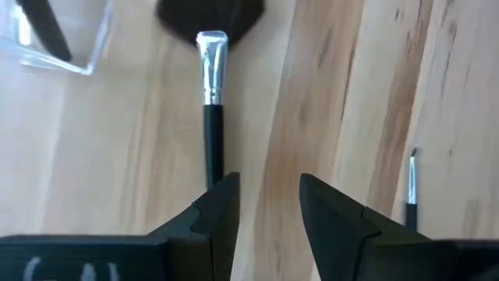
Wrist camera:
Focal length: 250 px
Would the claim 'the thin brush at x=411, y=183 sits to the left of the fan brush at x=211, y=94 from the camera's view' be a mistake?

Yes

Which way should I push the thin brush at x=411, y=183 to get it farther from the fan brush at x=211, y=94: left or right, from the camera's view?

Right

